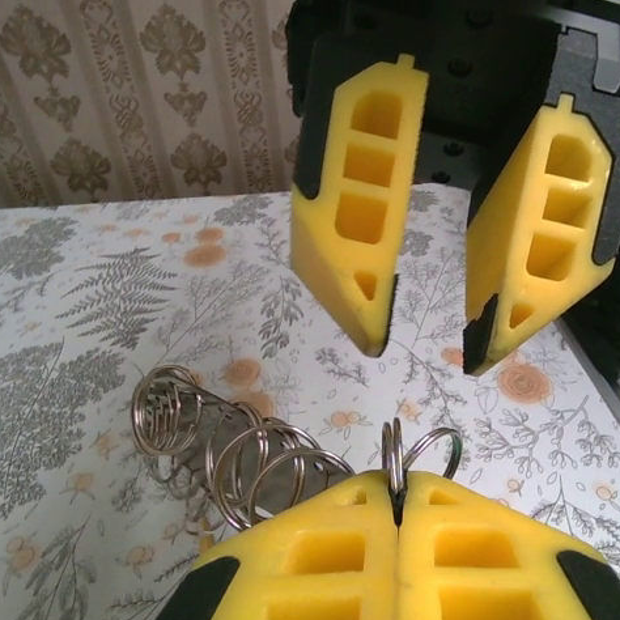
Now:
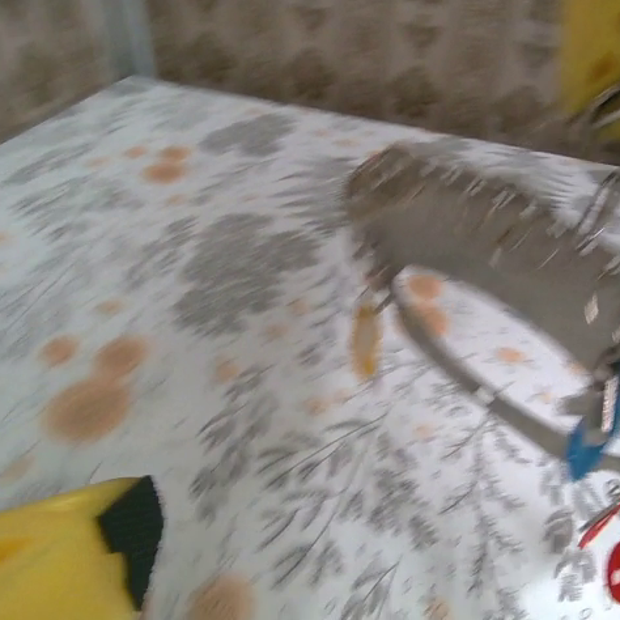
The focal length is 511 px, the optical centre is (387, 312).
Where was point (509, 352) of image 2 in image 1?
[340, 415]
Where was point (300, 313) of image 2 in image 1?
[107, 450]
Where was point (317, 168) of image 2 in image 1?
[107, 269]
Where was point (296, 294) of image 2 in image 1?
[100, 428]
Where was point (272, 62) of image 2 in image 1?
[34, 161]
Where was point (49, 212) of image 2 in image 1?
out of view
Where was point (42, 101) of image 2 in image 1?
out of view
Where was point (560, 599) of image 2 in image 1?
out of view
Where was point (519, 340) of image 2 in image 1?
[348, 399]
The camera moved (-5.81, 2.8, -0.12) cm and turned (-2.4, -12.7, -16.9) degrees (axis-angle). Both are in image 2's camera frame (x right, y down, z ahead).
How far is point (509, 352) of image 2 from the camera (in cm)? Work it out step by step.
Same point in image 1: (340, 415)
Lens distortion: small
With the camera's turn undone = (340, 415) rotated by (2.4, 12.7, 16.9) degrees = (427, 392)
Shift in x = 427 - 509 = -82 px
Pixels from centre = 427 - 387 = 40 px
Depth = (focal length · move right - pixels from centre · move ahead) / shift = (511 · (-5.81) - 40 · (-0.12)) / (-82) = (-2968.91 - (-4.8)) / (-82) = -2964.11 / (-82) = 36.1 cm
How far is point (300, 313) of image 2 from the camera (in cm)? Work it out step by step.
Same point in image 1: (107, 450)
Lens distortion: small
With the camera's turn undone = (107, 450) rotated by (2.4, 12.7, 16.9) degrees = (219, 353)
Shift in x = 219 - 300 = -81 px
Pixels from centre = 219 - 387 = -168 px
Depth = (focal length · move right - pixels from centre · move ahead) / shift = (511 · (-5.81) - (-168) · (-0.12)) / (-81) = (-2968.91 - 20.16) / (-81) = -2989.07 / (-81) = 36.9 cm
